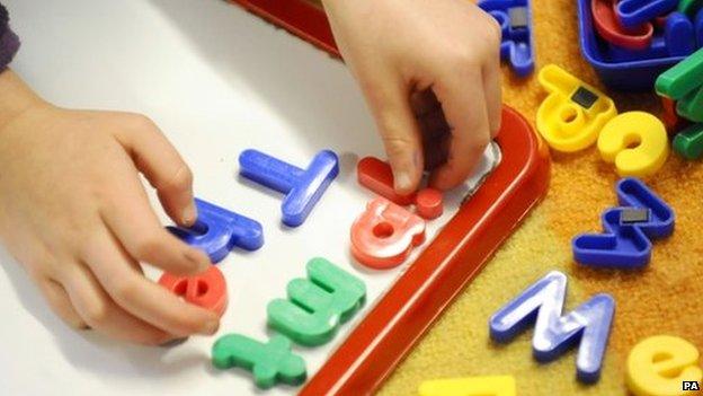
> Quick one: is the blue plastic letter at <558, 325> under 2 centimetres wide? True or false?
false
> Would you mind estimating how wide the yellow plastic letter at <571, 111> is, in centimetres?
2.9
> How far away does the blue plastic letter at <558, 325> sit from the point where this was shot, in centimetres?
57.2
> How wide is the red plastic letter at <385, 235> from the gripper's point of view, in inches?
1.1
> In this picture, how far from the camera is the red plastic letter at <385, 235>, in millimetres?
603
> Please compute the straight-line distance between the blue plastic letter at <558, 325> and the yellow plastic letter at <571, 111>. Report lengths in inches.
4.2
